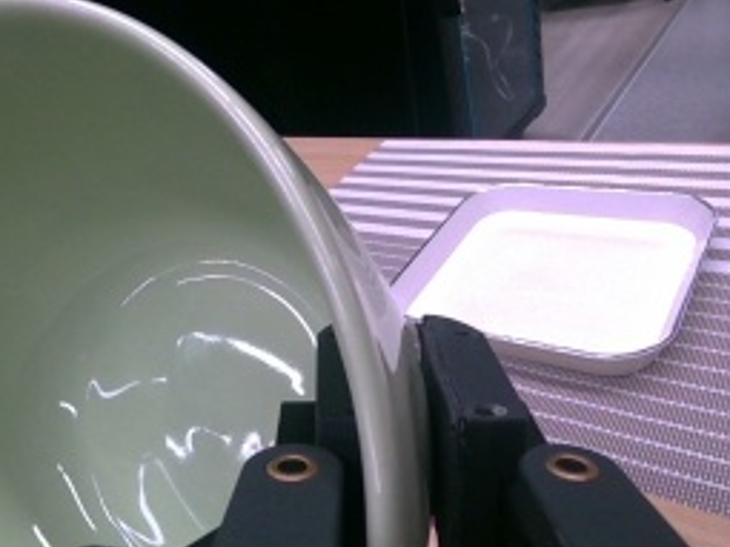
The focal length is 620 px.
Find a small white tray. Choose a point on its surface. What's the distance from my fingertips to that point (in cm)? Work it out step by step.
Where the fingertips would meet: at (394, 368), depth ≈ 11.2 cm
Small white tray: at (559, 267), depth ≈ 36.2 cm
Forward = object depth - fingertip depth = 36.2 - 11.2 = 25.0 cm
Right of the fingertips ≈ 11.6 cm
Down from the fingertips ≈ -4.4 cm
Total distance = √(forward² + right² + down²) = √(25.0² + 11.6² + (-4.4)²) = 27.9 cm
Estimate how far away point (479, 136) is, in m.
1.597
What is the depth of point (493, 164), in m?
0.486
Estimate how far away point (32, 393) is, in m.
0.172
